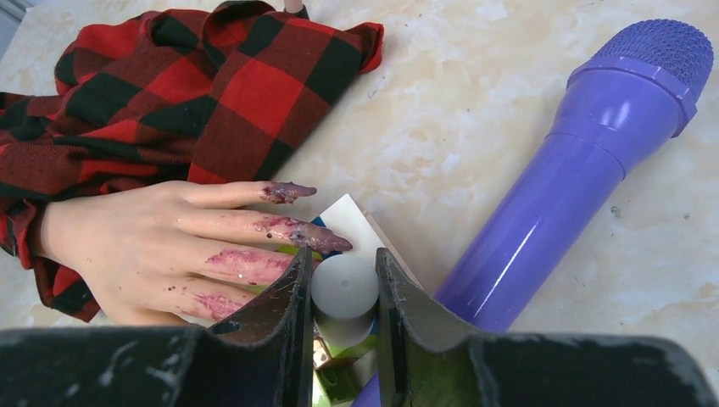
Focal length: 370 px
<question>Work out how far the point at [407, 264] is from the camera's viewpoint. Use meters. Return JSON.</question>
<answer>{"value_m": 0.197}</answer>
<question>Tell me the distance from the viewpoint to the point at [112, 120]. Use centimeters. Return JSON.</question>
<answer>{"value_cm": 22.1}</answer>
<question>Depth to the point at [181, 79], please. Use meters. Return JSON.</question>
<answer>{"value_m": 0.245}</answer>
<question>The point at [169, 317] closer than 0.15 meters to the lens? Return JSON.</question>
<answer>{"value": false}</answer>
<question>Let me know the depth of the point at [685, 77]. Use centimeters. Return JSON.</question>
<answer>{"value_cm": 13.9}</answer>
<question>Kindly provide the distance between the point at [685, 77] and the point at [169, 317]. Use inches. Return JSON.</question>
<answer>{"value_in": 9.9}</answer>
